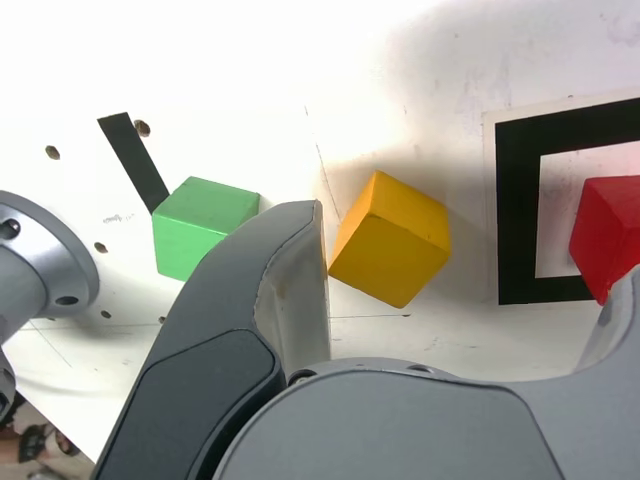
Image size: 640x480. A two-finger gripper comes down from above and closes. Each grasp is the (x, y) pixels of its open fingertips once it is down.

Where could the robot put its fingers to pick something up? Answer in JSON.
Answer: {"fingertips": [[325, 164], [437, 284]]}

